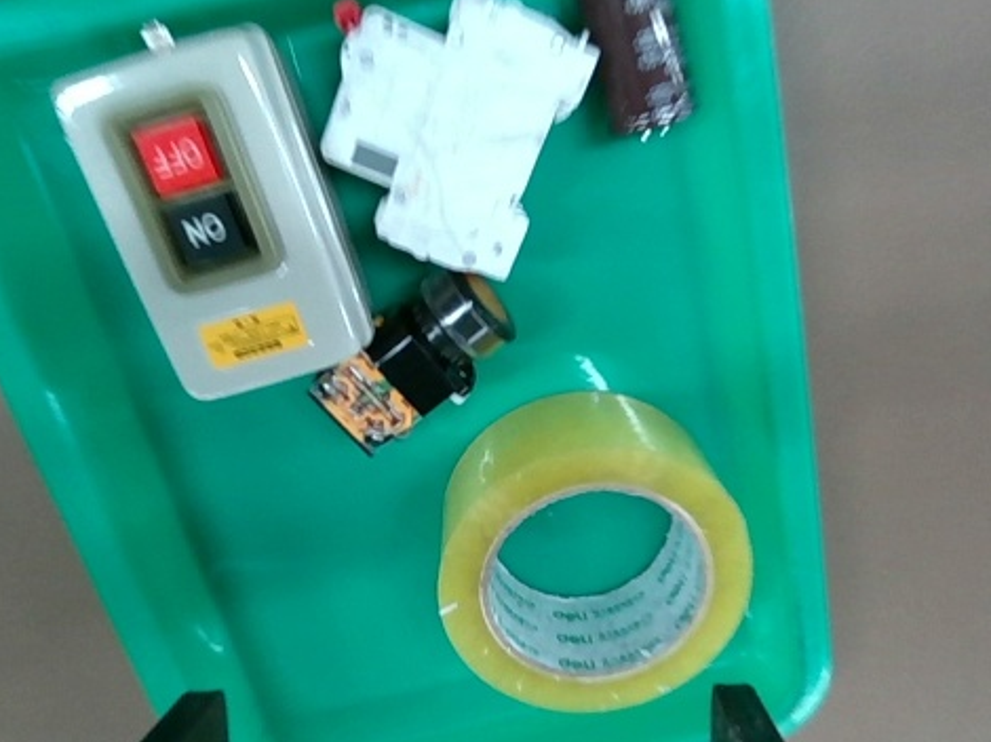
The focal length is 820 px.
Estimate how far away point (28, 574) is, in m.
0.32
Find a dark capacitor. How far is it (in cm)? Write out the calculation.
Pixel: (635, 41)
Opposite edges: (602, 51), (676, 32)
Size in the image = sqrt((676 - 602)**2 + (51 - 32)**2) = 76 px
True size ~ 2.3 cm
Distance = focal length * true size / size in the image = 820 * 2.3 / 76 = 24.8 cm
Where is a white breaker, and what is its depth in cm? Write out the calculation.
Pixel: (454, 116)
Opposite edges: (341, 77), (536, 157)
Size in the image = sqrt((536 - 341)**2 + (157 - 77)**2) = 211 px
True size ~ 6.1 cm
Distance = focal length * true size / size in the image = 820 * 6.1 / 211 = 23.7 cm
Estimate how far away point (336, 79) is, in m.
0.26
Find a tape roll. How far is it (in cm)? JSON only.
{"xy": [597, 551], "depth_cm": 33.8}
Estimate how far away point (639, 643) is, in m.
0.31
